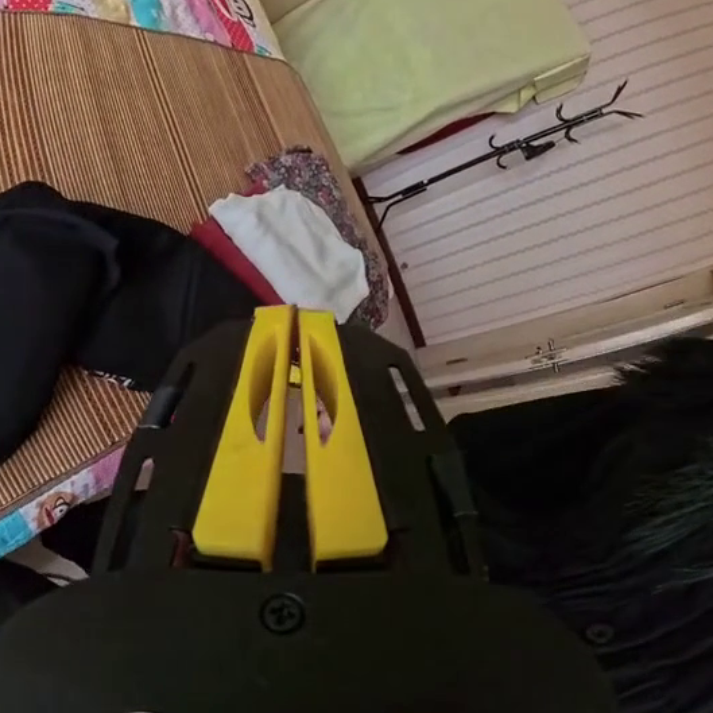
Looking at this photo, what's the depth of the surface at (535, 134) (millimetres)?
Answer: Around 1836 mm
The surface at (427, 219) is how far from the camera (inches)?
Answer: Around 91.2 in
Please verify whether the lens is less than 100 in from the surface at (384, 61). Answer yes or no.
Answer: Yes
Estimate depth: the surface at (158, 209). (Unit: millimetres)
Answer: Around 577 mm
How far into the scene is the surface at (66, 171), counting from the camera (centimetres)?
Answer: Around 42.8 cm
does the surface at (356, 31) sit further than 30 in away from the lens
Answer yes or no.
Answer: Yes
